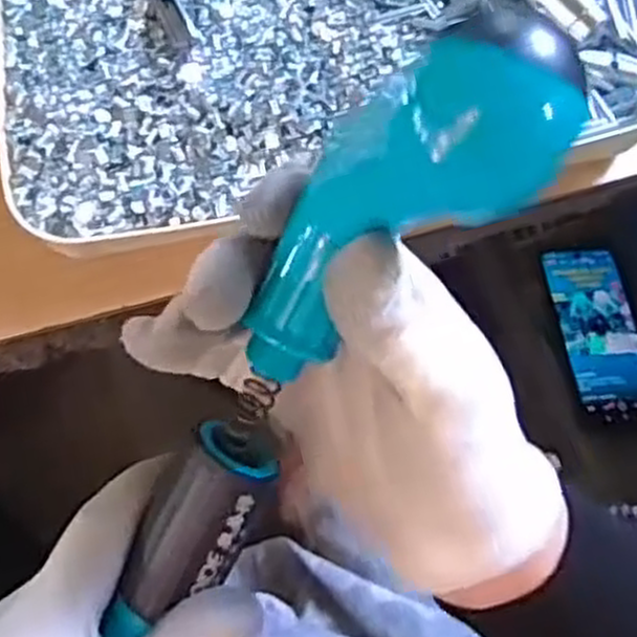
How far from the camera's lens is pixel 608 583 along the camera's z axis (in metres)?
0.292

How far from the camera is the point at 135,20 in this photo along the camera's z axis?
1.162 feet

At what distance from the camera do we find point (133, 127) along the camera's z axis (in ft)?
1.107

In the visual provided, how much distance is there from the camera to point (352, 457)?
10.66 inches

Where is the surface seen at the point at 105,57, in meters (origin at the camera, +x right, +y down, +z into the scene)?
(-0.098, -0.120, 0.345)

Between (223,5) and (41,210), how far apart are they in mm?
132

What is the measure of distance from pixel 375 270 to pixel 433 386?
4.0 centimetres

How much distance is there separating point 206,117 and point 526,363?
0.496 metres

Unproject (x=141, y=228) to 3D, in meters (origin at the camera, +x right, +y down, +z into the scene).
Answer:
(-0.076, -0.040, 0.333)

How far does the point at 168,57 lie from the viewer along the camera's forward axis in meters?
0.346

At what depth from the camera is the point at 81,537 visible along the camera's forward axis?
0.275 metres

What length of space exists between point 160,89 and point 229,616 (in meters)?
0.212

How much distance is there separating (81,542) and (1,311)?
0.134 m

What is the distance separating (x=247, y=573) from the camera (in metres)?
0.569

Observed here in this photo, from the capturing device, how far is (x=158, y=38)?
35.0 centimetres

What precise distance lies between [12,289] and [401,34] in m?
0.222

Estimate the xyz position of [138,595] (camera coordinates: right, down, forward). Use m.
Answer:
(-0.060, 0.088, 0.278)

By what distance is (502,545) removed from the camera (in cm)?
25.8
